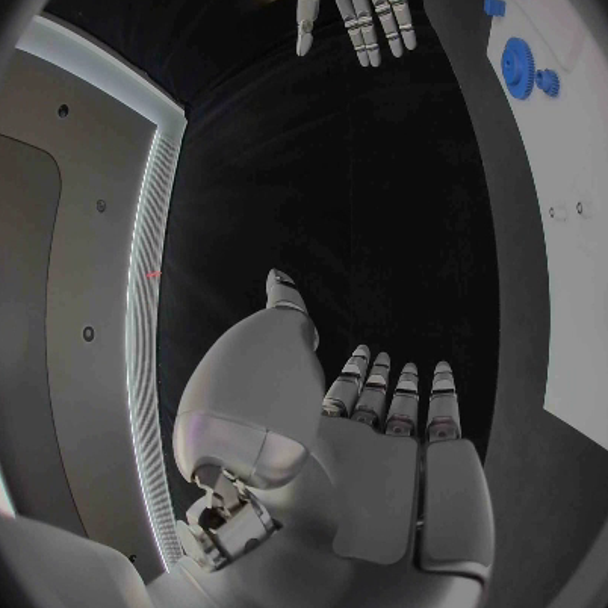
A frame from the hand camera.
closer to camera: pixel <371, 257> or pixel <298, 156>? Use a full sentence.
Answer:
Of pixel <371, 257> and pixel <298, 156>, the lower depth value goes to pixel <371, 257>.
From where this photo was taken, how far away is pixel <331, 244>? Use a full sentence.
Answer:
In this image, the depth of pixel <331, 244> is roughly 619 millimetres.
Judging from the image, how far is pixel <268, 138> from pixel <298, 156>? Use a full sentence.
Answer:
The direct distance between pixel <268, 138> and pixel <298, 156> works out to 219 millimetres.
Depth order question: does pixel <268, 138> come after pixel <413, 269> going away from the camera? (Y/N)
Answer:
Y
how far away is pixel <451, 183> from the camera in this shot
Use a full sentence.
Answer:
Pixel <451, 183> lies at roughly 451 millimetres from the camera.
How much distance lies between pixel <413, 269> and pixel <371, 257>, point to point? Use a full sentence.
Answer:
The real-world distance between pixel <413, 269> and pixel <371, 257> is approximately 123 millimetres.
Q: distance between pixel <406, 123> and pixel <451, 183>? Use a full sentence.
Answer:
The segment joining pixel <406, 123> and pixel <451, 183> has a length of 230 millimetres.
